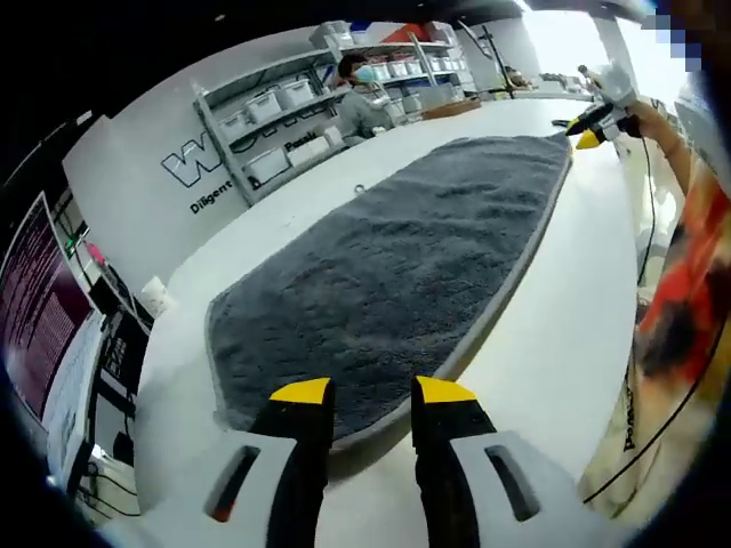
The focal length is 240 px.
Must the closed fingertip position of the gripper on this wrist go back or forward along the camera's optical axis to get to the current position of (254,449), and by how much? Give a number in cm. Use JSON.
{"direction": "back", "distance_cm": 7.1}

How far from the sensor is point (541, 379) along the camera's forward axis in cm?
10.6

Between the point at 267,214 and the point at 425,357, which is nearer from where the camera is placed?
the point at 425,357

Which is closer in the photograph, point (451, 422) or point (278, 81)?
point (451, 422)

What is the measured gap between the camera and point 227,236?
0.725 m

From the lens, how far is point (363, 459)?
11.3 centimetres

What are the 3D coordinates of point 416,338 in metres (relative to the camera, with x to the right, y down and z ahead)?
(0.032, 0.046, 0.164)

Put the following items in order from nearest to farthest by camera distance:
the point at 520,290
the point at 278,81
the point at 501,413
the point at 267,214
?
the point at 501,413
the point at 520,290
the point at 267,214
the point at 278,81

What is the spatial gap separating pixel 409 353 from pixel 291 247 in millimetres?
286

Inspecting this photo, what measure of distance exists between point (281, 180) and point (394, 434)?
237.0 centimetres

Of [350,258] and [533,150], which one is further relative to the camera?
[533,150]

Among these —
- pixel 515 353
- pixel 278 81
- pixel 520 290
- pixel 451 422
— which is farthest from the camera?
pixel 278 81

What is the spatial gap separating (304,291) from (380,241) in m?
0.105

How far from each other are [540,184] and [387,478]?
1.156 ft

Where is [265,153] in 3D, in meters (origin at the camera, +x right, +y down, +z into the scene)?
(-1.023, -1.172, 2.002)

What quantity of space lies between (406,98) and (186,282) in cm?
333.8

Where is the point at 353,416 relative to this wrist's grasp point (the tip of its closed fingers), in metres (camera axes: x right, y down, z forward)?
(-0.008, 0.041, 0.011)

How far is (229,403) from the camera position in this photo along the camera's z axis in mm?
175

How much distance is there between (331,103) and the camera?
2.552 meters

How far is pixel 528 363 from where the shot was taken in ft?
0.388

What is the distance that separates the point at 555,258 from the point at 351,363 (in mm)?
192

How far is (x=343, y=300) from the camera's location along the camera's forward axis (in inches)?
8.86

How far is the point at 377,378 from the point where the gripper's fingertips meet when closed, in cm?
3.4

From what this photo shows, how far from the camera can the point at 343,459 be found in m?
0.116

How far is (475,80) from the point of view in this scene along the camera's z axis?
333.7 cm

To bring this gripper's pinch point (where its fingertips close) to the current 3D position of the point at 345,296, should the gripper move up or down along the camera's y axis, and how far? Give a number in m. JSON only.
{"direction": "up", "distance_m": 0.029}

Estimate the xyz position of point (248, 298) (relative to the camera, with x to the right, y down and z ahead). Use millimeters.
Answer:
(-168, 35, 302)
